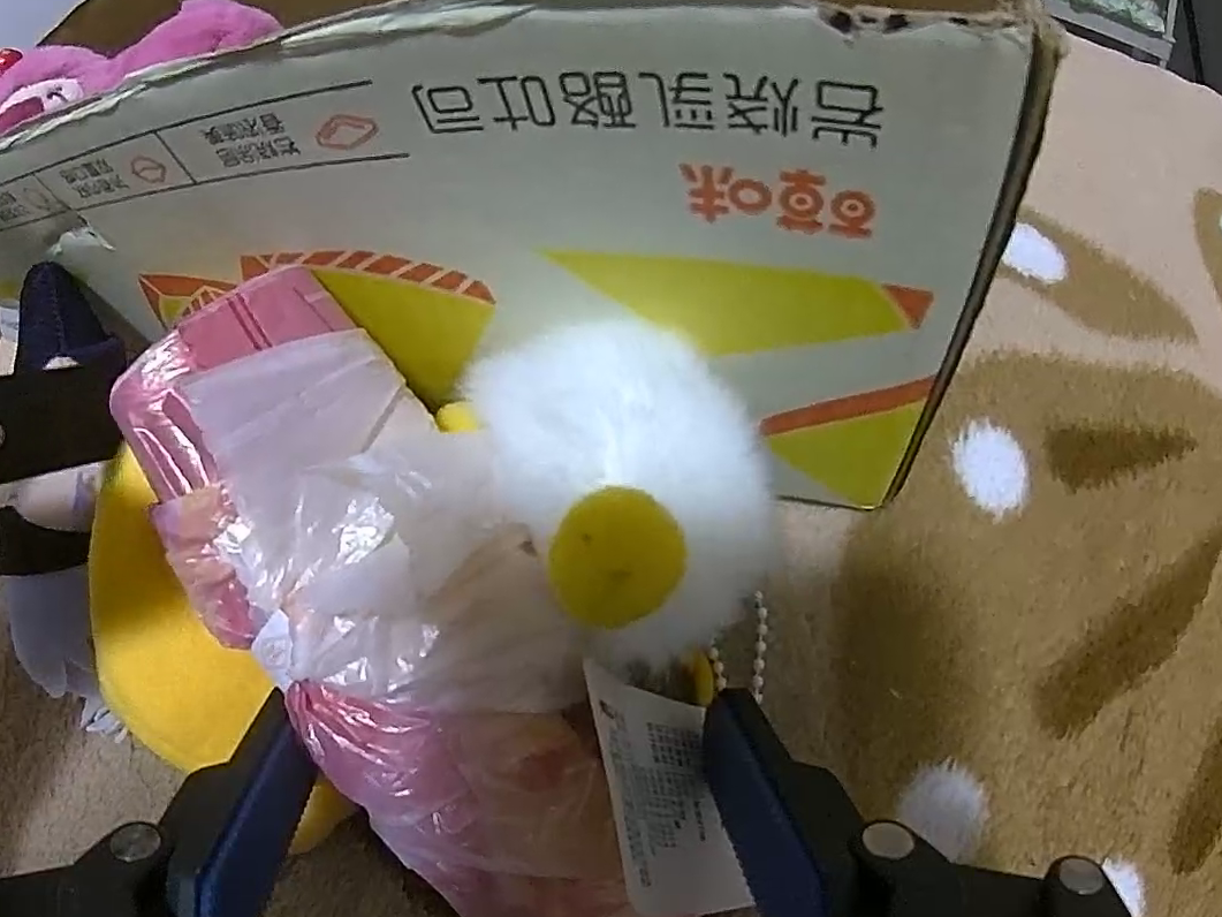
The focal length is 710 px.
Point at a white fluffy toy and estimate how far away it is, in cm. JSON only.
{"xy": [617, 468], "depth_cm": 10.1}
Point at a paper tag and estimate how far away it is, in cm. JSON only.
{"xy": [663, 790], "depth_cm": 10.5}
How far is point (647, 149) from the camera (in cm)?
7.3
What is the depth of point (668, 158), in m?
0.073
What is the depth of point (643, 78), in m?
0.063
